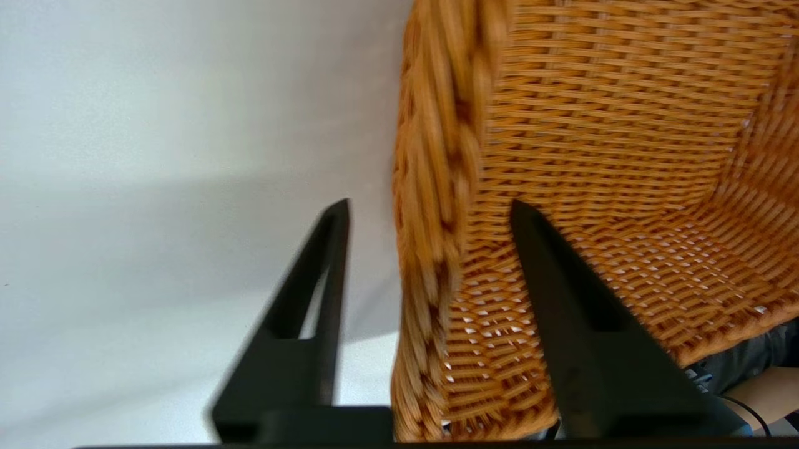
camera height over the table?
160 mm
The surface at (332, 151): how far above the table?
0 mm
